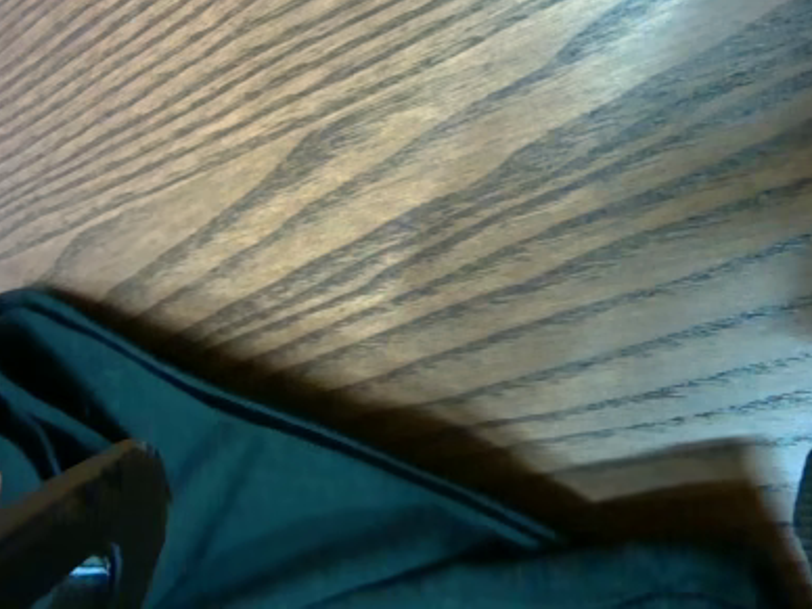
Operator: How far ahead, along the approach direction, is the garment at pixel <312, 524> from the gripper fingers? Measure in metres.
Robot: The garment at pixel <312, 524>: 0.061 metres.
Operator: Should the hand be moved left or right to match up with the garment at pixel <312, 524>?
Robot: My answer: left.
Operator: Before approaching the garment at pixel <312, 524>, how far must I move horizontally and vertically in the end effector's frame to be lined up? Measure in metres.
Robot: Go 0.046 metres left and 0.078 metres down.
